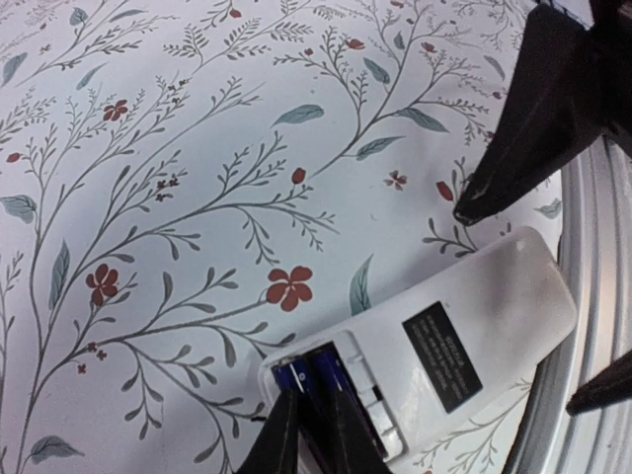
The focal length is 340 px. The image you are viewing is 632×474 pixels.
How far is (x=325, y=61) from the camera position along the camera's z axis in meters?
0.175

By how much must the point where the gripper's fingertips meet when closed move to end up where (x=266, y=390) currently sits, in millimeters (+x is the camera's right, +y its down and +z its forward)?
(-15, -1, 5)

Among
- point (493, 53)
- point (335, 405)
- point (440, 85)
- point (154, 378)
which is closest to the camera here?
point (335, 405)

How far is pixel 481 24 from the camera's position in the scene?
235 mm

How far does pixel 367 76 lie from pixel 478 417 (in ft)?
0.591

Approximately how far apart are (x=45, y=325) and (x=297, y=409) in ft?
0.340

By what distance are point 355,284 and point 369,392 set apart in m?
0.043

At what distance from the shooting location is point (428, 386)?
0.327ft

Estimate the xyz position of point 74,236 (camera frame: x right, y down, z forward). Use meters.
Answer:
(-0.099, 0.002, 0.116)

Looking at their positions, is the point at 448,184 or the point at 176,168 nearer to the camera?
the point at 176,168

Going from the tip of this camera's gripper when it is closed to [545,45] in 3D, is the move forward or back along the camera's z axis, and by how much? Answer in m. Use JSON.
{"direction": "back", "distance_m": 0.023}

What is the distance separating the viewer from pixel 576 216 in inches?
6.53

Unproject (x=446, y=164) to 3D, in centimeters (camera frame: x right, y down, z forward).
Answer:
(6.8, -3.5, 16.0)

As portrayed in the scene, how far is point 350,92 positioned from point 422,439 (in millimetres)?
162

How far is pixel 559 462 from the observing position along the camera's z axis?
0.356 ft

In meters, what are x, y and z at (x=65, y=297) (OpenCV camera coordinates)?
(-0.098, 0.026, 0.107)

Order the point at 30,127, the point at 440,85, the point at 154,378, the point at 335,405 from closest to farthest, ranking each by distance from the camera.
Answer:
the point at 335,405 < the point at 154,378 < the point at 30,127 < the point at 440,85

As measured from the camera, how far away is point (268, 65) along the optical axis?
6.56 inches

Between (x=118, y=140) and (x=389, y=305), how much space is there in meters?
0.137

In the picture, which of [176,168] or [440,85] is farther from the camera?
[440,85]

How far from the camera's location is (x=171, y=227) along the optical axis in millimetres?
125

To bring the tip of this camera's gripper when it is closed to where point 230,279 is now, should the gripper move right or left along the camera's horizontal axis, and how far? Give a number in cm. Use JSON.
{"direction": "left", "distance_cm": 3.1}

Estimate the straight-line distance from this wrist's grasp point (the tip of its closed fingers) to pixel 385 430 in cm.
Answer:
2.6

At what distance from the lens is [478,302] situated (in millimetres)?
114

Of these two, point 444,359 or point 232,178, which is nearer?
point 444,359

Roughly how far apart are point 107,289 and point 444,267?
13.8cm

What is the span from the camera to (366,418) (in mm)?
97
